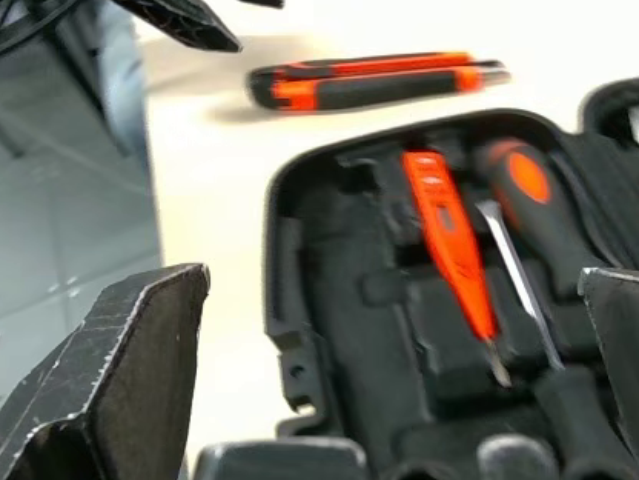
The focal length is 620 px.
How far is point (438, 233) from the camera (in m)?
0.25
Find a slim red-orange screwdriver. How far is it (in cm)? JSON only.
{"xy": [447, 230], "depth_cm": 25.1}
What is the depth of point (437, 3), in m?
0.43
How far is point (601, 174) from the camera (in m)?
0.26
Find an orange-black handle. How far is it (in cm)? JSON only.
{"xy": [524, 183], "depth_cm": 26.1}
